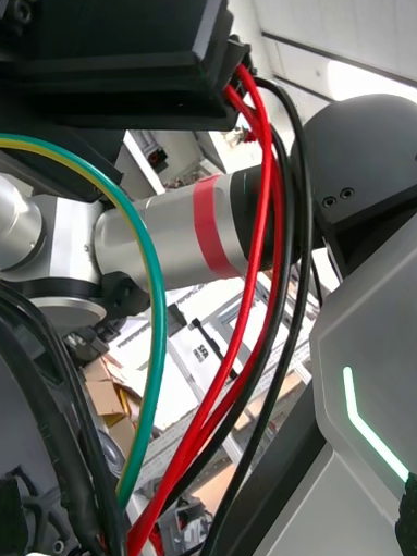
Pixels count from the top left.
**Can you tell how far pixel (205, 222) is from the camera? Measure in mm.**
Roughly 353 mm

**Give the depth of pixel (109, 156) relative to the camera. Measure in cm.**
Roughly 16.9 cm

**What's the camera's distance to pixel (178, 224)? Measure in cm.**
Roughly 36.5 cm

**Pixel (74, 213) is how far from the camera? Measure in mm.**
Roughly 389 mm

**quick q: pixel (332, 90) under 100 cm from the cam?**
No

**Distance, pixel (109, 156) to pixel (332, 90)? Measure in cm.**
Roughly 325.7 cm

